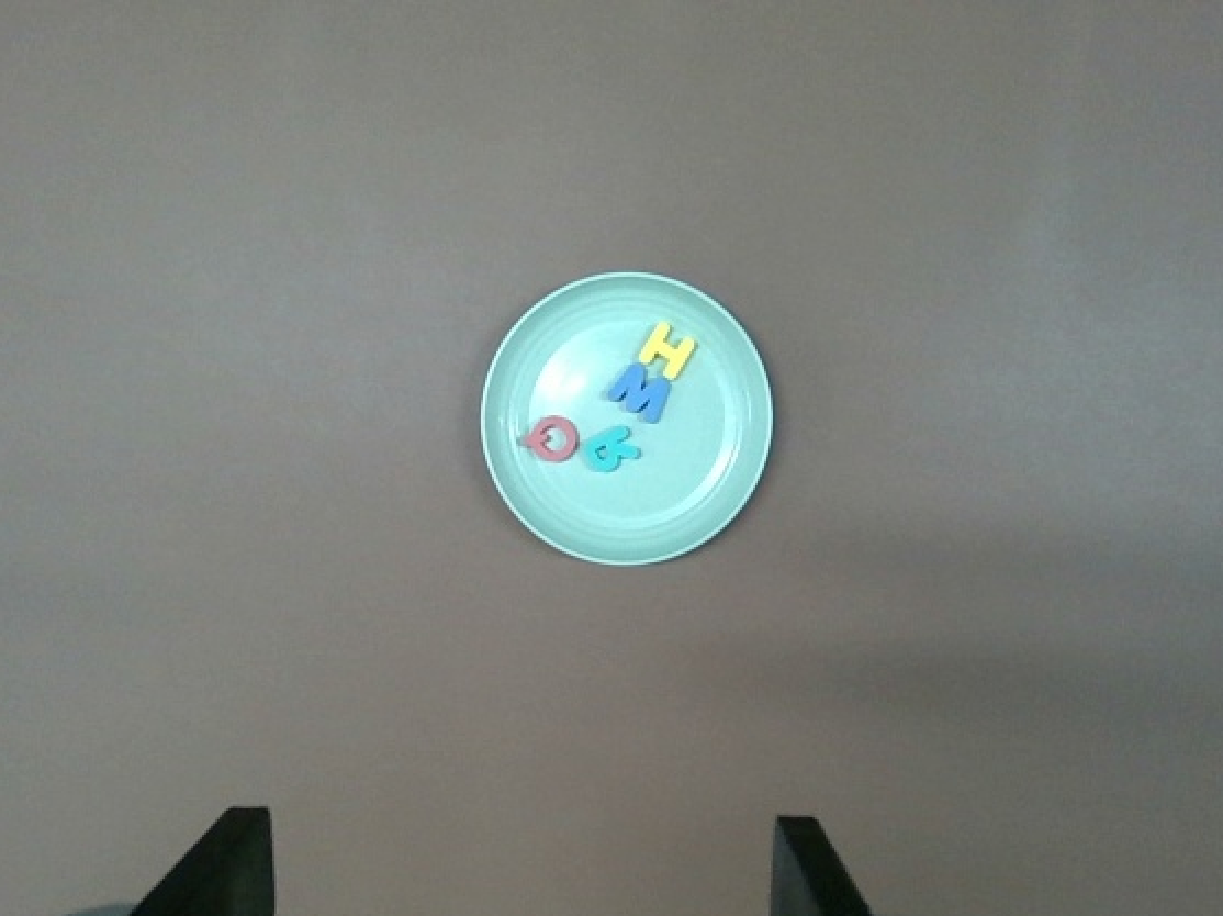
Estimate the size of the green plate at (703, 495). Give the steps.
Physical size: about 20.2 cm
Edges: (479, 419), (773, 419)
Apparent size = 773 - 479 = 294 px
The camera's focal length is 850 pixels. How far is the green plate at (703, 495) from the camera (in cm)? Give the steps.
Depth = focal length * physical size / apparent size = 850 * 20.2 / 294 = 58.4 cm
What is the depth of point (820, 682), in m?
0.625
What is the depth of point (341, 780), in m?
0.662
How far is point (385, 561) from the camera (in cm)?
63.6
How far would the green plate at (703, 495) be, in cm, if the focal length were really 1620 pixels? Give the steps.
Depth = focal length * physical size / apparent size = 1620 * 20.2 / 294 = 111.3 cm
